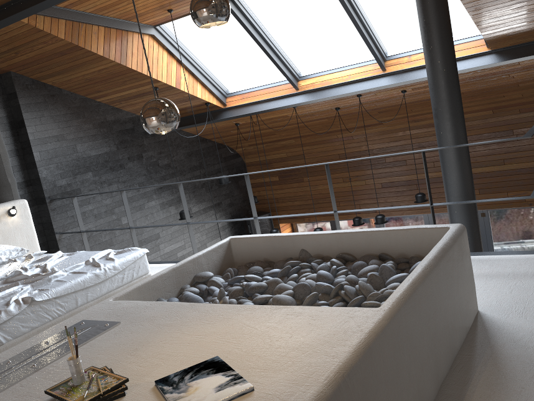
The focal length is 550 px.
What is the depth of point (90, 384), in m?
2.08
